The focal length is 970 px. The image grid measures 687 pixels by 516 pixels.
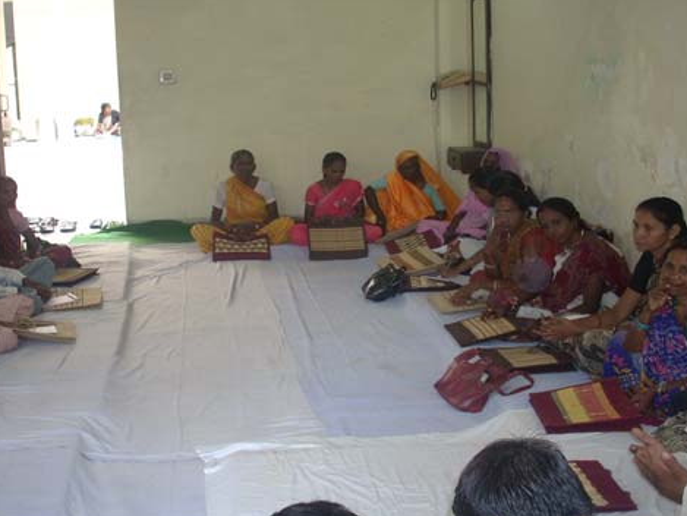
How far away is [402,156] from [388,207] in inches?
19.1

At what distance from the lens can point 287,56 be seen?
362 inches

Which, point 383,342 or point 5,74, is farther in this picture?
point 5,74

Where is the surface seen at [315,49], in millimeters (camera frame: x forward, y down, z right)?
(9201, -1988, -265)

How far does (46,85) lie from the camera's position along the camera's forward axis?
16646 millimetres

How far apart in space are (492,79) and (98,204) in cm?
472

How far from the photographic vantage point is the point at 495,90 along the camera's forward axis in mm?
8175

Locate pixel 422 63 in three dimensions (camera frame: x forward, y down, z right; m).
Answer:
(9.25, -1.85, 0.76)

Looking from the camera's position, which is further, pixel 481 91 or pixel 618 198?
pixel 481 91

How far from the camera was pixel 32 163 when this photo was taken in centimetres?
1366

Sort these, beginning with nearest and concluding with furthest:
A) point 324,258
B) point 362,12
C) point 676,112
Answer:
point 676,112 → point 324,258 → point 362,12

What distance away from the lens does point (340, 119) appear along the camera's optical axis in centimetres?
932

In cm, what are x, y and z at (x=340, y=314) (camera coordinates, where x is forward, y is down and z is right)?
(591, 34, -2)

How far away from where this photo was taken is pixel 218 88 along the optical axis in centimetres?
921

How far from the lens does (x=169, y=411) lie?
4.33 m

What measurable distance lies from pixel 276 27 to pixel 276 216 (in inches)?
78.2

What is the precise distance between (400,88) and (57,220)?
3547 mm

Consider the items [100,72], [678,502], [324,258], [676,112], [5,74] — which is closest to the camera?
[678,502]

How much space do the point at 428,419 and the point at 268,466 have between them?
2.78 ft

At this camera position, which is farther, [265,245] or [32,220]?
[32,220]

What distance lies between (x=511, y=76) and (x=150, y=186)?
3680 millimetres

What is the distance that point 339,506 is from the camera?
1.60 metres

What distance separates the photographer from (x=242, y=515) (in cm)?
327
